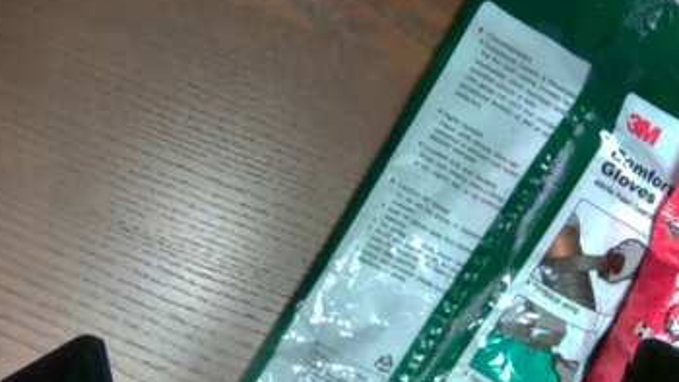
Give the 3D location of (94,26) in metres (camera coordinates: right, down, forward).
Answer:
(-0.097, -0.066, 0.249)

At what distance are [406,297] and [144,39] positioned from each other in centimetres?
15.0

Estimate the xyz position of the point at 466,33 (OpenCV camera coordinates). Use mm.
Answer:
(50, -61, 241)

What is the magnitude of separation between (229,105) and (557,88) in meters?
0.132

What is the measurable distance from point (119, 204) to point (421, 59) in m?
0.140

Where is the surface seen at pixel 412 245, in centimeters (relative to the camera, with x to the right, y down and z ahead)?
(3.0, 2.2, 26.3)

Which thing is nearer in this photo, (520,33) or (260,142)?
(520,33)

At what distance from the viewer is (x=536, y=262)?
0.849 feet

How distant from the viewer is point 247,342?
0.287m

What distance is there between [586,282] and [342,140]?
0.117 meters

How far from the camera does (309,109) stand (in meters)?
0.258

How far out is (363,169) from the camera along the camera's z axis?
264 mm

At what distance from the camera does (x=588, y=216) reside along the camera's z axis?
25.3cm

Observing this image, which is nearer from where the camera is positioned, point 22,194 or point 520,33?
point 520,33

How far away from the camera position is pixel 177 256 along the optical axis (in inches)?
10.87

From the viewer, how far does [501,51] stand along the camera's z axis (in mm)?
241

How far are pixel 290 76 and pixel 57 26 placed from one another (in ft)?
0.308

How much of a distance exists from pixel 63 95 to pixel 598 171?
0.218 m

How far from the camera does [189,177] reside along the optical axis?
26.6 centimetres

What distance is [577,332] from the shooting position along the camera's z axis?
0.266 meters

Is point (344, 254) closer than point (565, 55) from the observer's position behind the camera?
No
